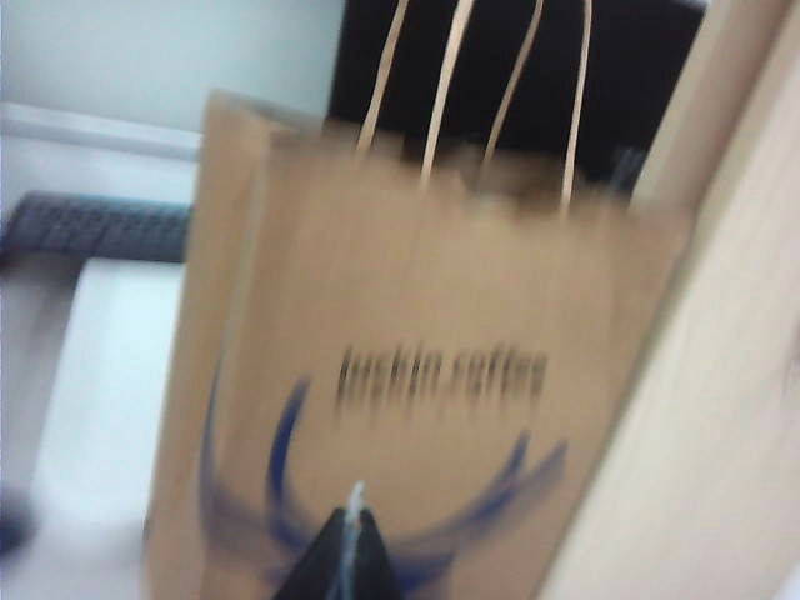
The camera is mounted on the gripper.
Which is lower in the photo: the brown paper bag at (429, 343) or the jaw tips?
The jaw tips.
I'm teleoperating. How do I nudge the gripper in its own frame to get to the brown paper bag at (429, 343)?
16 mm to the right / 52 mm down / 137 mm forward.
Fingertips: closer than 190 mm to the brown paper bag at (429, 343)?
Yes.
